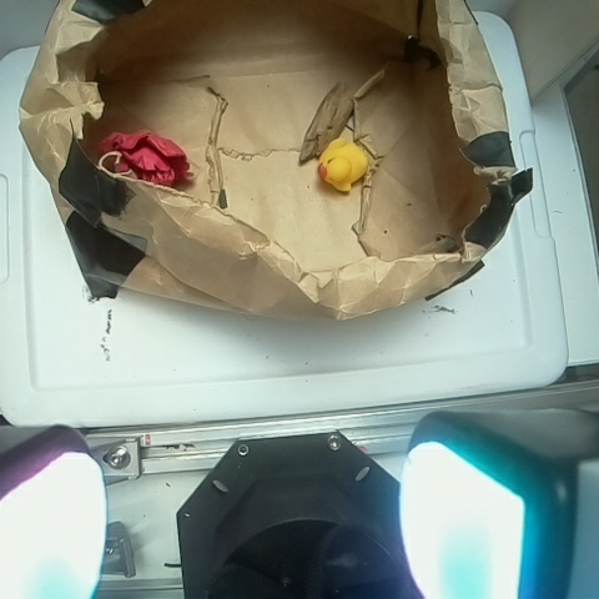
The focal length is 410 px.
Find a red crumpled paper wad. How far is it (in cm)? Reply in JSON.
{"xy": [149, 154], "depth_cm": 26.0}
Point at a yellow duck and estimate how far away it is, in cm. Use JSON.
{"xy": [343, 164], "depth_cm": 27.5}
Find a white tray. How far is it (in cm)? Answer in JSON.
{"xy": [272, 357], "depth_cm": 28.7}
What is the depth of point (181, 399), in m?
0.287
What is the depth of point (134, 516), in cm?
28.1
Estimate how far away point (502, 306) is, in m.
0.285
